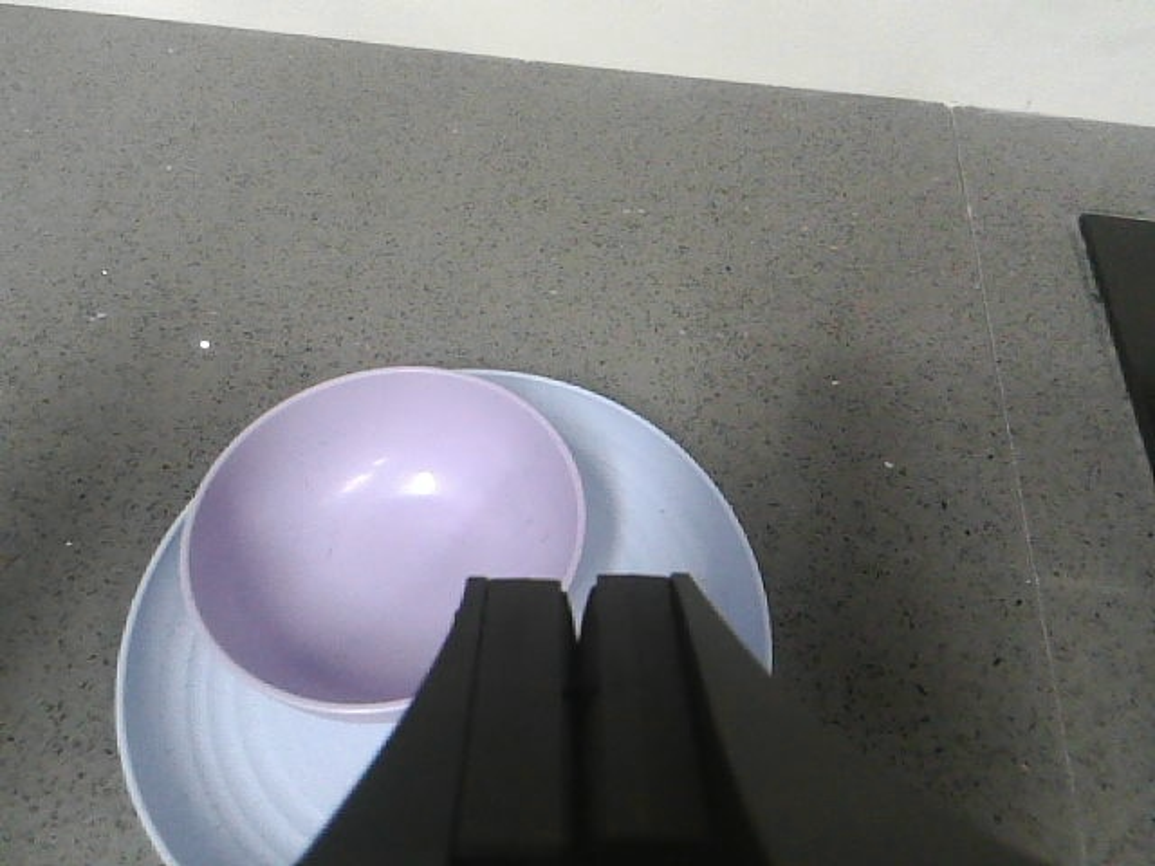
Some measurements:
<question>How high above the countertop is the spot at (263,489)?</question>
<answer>4.2 centimeters</answer>
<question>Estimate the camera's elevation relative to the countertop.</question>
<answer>32.2 centimeters</answer>
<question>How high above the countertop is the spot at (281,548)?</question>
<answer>2.8 centimeters</answer>
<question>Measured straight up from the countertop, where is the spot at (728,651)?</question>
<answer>23.3 centimeters</answer>
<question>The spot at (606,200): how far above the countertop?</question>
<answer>0.0 centimeters</answer>
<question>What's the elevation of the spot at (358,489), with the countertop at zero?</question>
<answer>2.4 centimeters</answer>
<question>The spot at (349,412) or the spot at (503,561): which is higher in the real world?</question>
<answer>the spot at (349,412)</answer>
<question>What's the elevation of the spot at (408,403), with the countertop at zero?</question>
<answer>5.0 centimeters</answer>
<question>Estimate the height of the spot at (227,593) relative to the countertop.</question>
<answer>4.1 centimeters</answer>
